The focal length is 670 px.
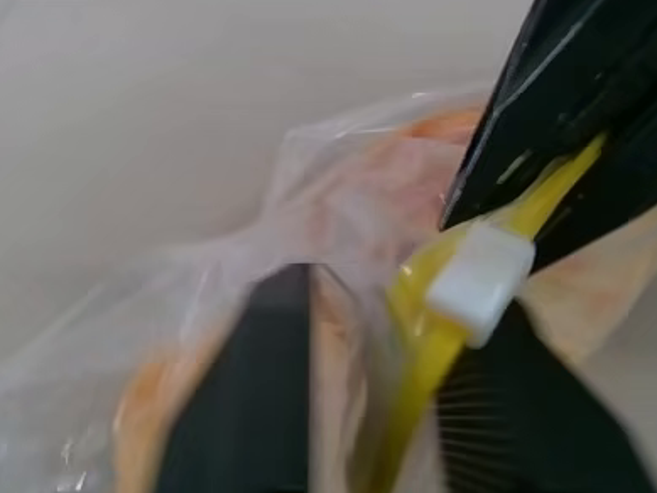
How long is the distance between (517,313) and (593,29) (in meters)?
0.035

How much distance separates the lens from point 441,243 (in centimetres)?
7.8

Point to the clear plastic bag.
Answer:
(100, 412)

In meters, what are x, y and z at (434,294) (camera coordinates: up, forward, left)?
(-0.005, 0.071, -0.011)

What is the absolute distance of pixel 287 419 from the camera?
0.063 m

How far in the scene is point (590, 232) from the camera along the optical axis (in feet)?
0.278

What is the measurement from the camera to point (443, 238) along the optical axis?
0.080 metres

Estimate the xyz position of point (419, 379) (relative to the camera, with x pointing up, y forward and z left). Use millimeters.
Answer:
(-14, 73, -10)

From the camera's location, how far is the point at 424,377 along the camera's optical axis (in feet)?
0.239

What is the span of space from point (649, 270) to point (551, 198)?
2.69 inches

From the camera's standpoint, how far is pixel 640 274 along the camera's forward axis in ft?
0.458

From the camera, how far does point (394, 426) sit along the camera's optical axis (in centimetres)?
7.8

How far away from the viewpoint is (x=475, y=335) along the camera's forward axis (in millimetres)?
70
